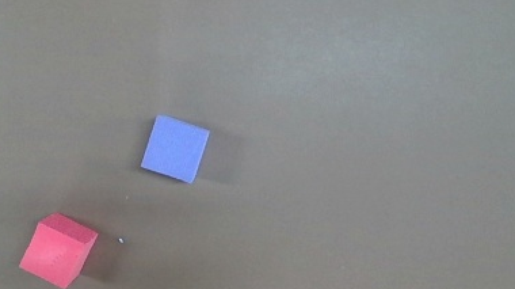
To widen the gap between the violet-looking cube at pixel (175, 144) and the red block at pixel (61, 244), which way in the picture should the violet-looking cube at pixel (175, 144) be slid, right or left?
Options: left | right
right
With scissors working down from the picture's top, which of the violet-looking cube at pixel (175, 144) or the red block at pixel (61, 244) do they reach first?
Options: the red block | the violet-looking cube
the violet-looking cube
From the camera's view, which way should the violet-looking cube at pixel (175, 144) be slid if it is meant to get closer to the red block at pixel (61, 244) sideways: right or left?
Options: right | left
left
